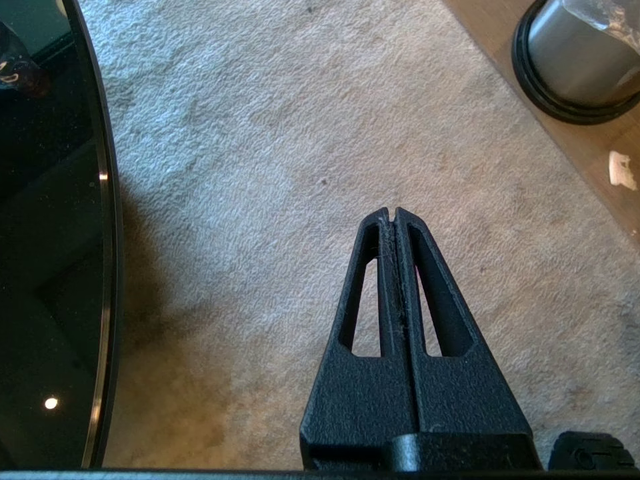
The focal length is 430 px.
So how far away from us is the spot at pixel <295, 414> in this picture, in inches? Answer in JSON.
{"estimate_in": 25}
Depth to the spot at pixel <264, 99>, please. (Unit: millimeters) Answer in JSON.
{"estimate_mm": 690}
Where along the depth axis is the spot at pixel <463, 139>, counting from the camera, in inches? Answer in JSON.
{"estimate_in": 26}
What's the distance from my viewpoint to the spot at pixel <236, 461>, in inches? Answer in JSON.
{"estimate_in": 24}
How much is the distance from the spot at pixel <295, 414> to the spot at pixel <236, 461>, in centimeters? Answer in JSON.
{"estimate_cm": 10}
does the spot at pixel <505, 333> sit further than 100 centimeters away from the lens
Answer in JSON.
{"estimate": false}
